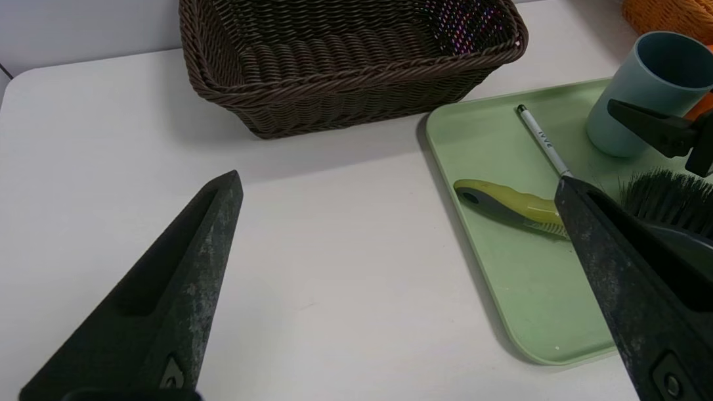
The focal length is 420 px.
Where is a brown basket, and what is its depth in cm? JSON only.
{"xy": [331, 43], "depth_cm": 49.2}
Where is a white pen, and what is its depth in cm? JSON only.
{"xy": [524, 114], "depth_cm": 44.7}
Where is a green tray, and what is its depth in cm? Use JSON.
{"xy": [484, 146], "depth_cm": 43.1}
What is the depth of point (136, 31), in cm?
47.0
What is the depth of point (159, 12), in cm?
45.8
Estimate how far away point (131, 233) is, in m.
0.37
